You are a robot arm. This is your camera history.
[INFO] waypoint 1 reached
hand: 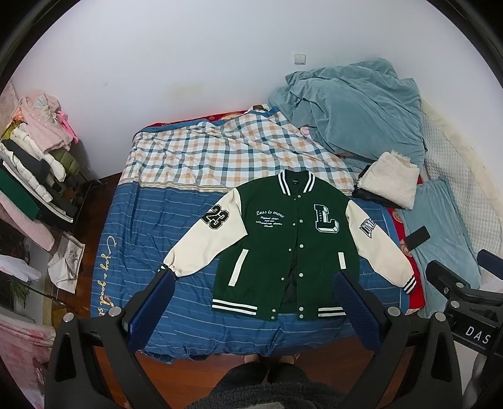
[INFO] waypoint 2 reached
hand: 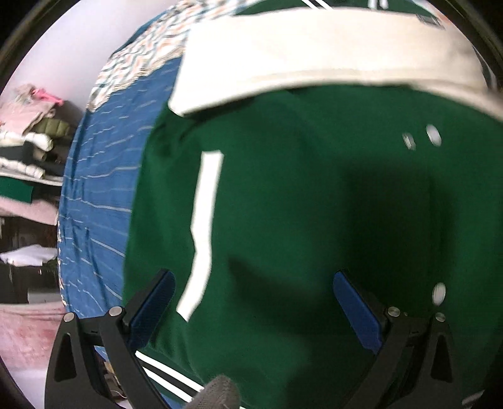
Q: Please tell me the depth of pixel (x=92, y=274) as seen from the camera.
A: It's roughly 26.8 cm from the lens.
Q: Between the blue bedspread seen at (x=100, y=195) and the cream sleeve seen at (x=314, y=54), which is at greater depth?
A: That's the blue bedspread.
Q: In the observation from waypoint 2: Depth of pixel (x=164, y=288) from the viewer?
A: About 8.8 cm from the camera.
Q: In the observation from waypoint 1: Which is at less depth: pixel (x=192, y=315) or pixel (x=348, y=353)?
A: pixel (x=192, y=315)
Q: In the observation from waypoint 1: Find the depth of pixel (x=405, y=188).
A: Pixel (x=405, y=188) sits about 72.4 cm away.
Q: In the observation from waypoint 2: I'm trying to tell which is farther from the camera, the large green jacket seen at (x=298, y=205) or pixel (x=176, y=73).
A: Pixel (x=176, y=73), I'd say.
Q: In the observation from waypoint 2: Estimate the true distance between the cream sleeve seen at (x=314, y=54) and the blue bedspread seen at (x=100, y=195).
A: It's about 40.4 cm.
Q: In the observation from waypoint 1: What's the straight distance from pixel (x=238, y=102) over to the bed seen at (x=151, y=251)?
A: Estimated: 117.2 cm.
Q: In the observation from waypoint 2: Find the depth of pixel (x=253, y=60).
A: The camera is 16.2 cm from pixel (x=253, y=60).
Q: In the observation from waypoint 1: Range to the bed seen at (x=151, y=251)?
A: Roughly 76.6 cm.
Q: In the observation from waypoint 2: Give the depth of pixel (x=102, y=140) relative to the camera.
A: Approximately 34.7 cm.
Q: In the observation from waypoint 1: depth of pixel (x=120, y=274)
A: 70.2 cm or so.
